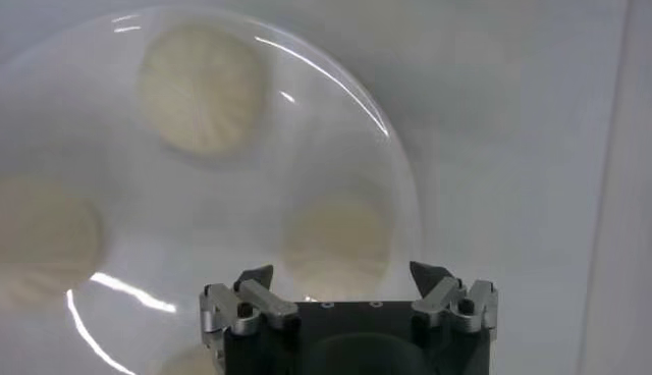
depth to the point at x=340, y=72:
238 mm
viewer distance to the point at x=47, y=103:
205 mm
closer to camera (the point at x=106, y=137 vs the point at x=593, y=35):
the point at x=106, y=137
the point at x=248, y=337 camera distance:
142 mm
the point at x=161, y=280 or the point at x=392, y=49 nearer camera:
the point at x=161, y=280
distance between the point at x=161, y=280 and the point at x=47, y=103:
133 mm
